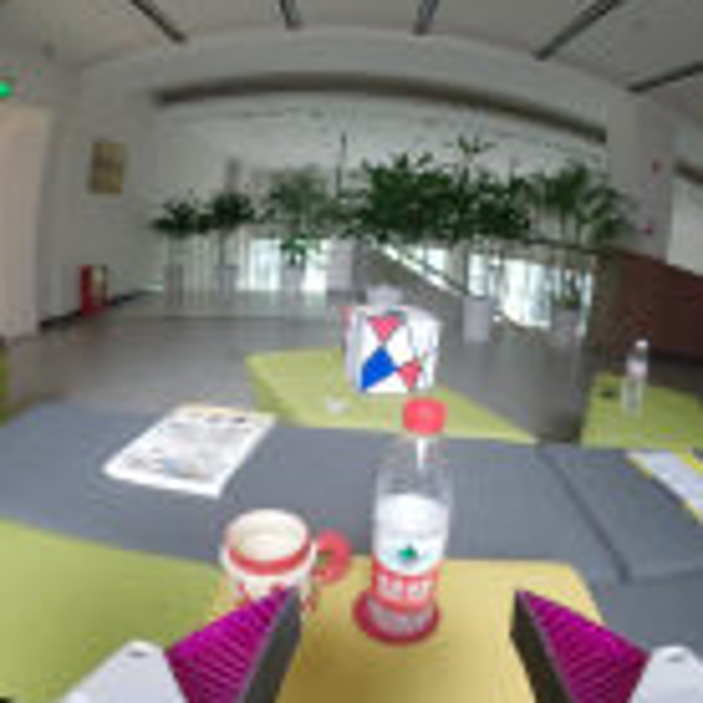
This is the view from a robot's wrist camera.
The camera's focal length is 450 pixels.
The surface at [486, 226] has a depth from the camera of 392 centimetres.
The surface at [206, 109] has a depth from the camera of 574 centimetres.
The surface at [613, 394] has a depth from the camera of 142 centimetres.
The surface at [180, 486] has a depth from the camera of 68 centimetres.
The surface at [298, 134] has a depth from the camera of 736 centimetres.
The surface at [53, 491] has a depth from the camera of 62 centimetres.
